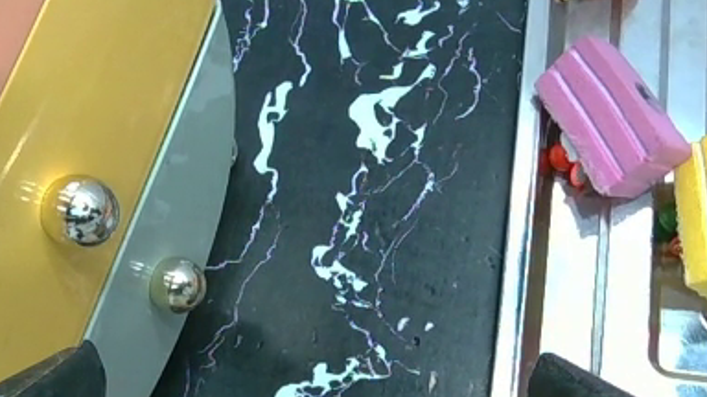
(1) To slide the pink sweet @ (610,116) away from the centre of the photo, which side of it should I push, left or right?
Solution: left
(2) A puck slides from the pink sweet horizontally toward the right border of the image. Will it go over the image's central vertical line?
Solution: no
